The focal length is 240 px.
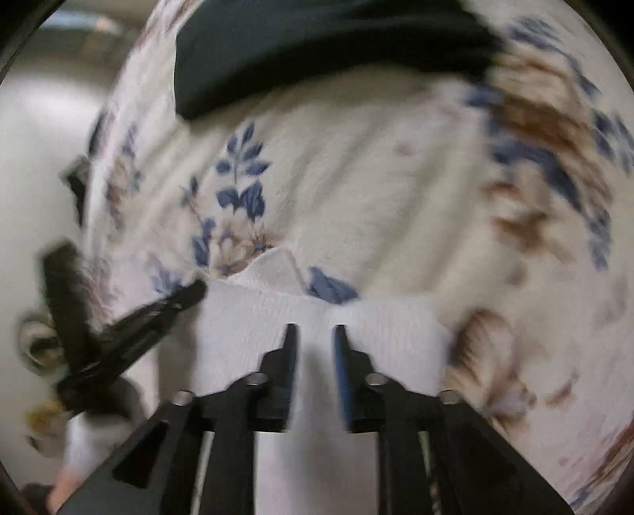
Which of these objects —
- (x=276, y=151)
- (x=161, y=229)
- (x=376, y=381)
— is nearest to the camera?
(x=376, y=381)

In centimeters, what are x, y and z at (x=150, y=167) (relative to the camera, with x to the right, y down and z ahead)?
(-21.9, -13.1, 23.6)

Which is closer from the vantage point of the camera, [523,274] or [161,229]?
[523,274]

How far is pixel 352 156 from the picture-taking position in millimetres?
123

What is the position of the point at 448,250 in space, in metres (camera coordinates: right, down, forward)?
(0.062, -0.008, 0.103)

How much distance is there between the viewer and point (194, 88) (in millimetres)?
148

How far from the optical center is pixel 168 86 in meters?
0.217

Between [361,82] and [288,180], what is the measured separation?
8.2cm

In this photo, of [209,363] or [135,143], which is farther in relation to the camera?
[135,143]

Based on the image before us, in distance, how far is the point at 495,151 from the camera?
0.290ft

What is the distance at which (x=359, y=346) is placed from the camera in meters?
0.127

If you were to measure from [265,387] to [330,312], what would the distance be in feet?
0.233

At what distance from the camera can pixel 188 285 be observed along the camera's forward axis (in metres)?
0.190

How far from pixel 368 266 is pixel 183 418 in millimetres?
105

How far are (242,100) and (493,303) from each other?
0.749 ft

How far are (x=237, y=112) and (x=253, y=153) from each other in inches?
2.06

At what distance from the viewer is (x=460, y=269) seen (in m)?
0.102

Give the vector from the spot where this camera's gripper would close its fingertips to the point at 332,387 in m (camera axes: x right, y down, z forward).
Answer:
(0.007, 0.036, 0.003)

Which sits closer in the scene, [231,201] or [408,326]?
[408,326]

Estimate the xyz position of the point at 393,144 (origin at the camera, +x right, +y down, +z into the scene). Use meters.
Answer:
(0.040, -0.066, 0.113)

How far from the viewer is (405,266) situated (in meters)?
0.114

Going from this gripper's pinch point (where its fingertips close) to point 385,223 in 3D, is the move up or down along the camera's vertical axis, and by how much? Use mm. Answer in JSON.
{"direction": "up", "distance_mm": 59}

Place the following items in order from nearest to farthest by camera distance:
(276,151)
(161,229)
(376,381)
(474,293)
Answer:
(376,381)
(474,293)
(276,151)
(161,229)

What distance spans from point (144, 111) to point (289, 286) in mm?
389

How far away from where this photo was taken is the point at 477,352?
0.325ft

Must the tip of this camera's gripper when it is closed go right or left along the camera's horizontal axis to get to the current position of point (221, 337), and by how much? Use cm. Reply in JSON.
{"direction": "left", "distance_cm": 8.0}

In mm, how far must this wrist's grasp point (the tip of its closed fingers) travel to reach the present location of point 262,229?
77
